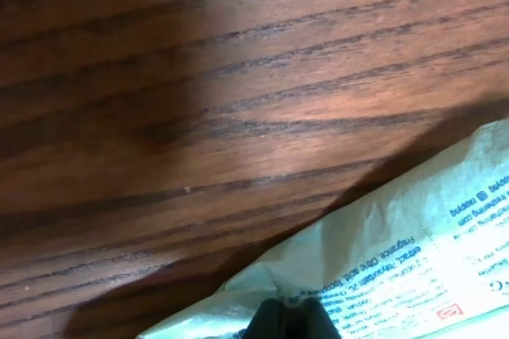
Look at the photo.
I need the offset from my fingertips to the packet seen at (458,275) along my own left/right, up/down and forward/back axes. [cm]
right by 3.6cm, then up by 1.1cm, then forward by 0.2cm
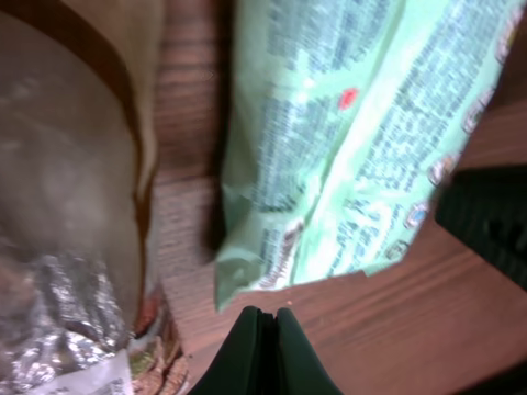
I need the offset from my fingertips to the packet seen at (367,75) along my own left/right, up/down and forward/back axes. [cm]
right by 2.3cm, then up by 6.2cm, then forward by 1.1cm
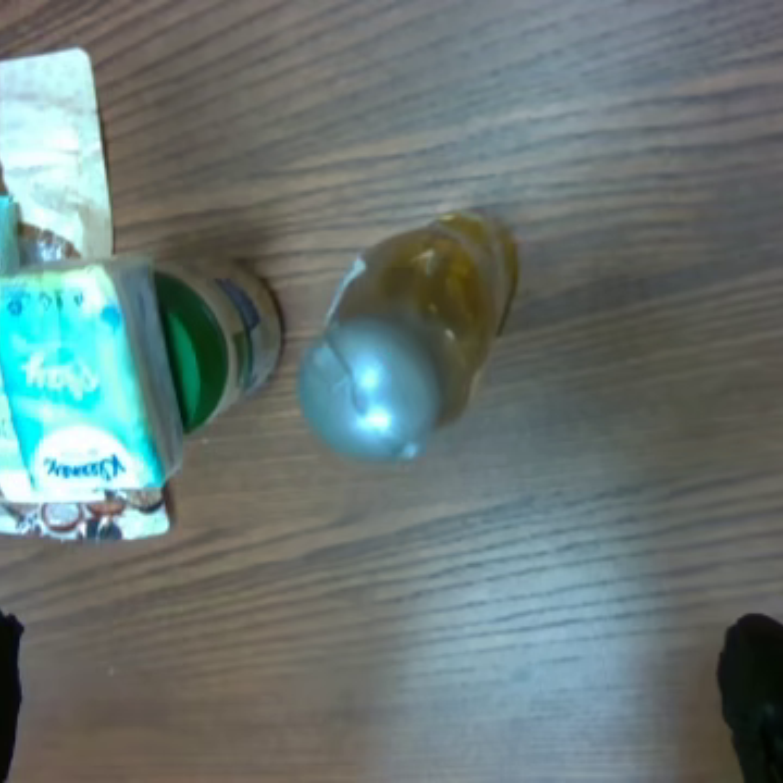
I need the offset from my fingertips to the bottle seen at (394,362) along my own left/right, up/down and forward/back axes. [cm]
right by 0.2cm, then up by 1.6cm, then forward by 6.1cm
